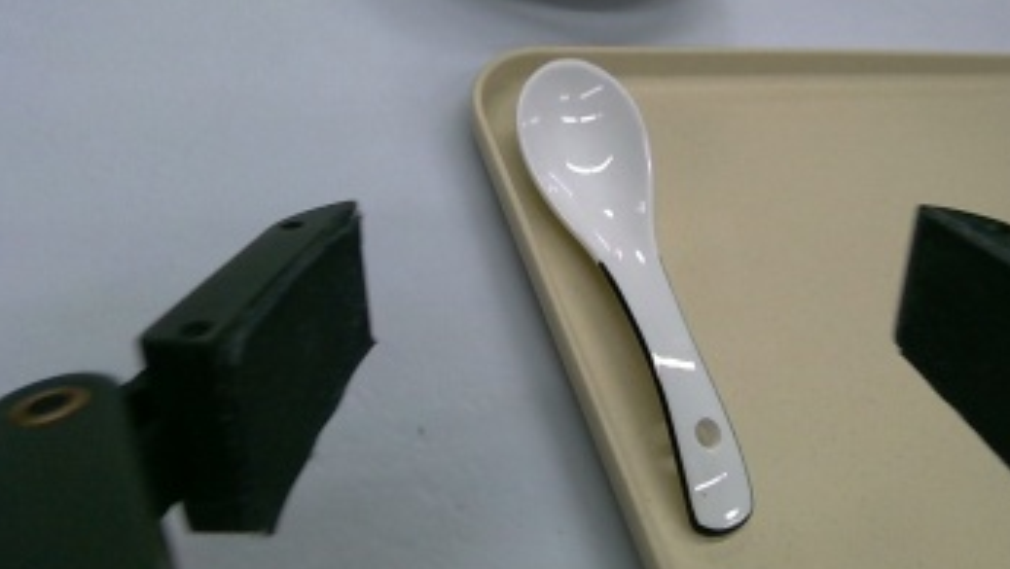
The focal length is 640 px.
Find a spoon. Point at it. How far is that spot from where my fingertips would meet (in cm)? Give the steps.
Where the fingertips would meet: pixel (626, 236), depth ≈ 11.2 cm
Spoon: pixel (629, 258), depth ≈ 17.6 cm
Forward = object depth − fingertip depth = 17.6 − 11.2 = 6.4 cm
Right of the fingertips ≈ 0.7 cm
Down from the fingertips ≈ 0.7 cm
Straight-line distance = √(forward² + right² + down²) = √(6.4² + 0.7² + 0.7²) = 6.5 cm
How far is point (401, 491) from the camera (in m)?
0.132
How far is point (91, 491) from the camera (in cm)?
5.1
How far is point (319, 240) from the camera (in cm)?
8.4
